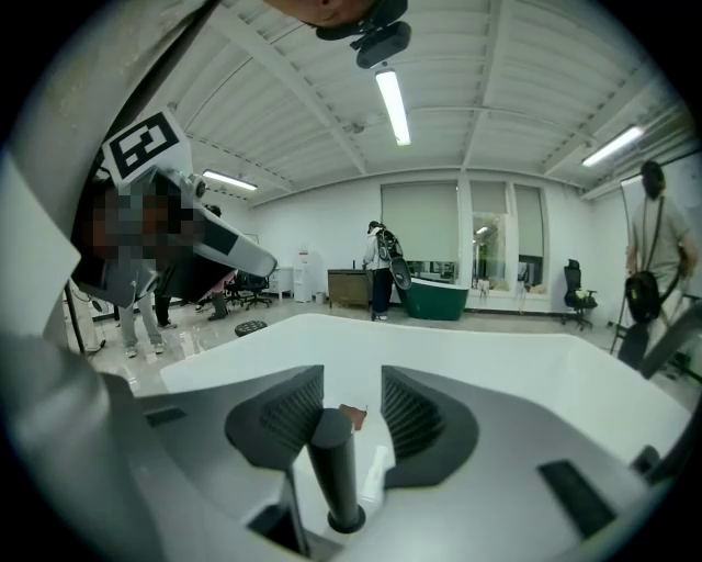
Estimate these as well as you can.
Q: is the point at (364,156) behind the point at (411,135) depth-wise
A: Yes
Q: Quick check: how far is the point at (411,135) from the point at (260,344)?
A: 3.08 meters
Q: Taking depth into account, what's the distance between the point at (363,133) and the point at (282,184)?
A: 2.17 meters
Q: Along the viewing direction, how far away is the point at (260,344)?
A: 0.60 meters
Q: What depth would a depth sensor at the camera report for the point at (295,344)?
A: 0.76 meters
